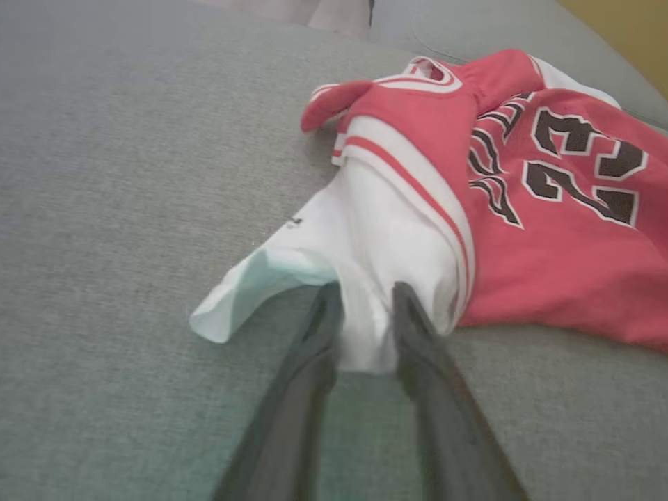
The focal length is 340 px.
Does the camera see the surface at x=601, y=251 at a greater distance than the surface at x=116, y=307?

Yes

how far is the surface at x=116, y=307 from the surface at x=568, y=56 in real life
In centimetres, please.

73

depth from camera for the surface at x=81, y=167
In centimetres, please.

17

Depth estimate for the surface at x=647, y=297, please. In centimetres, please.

15

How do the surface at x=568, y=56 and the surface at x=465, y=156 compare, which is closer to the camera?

surface at x=465, y=156

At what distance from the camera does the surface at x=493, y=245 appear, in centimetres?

17

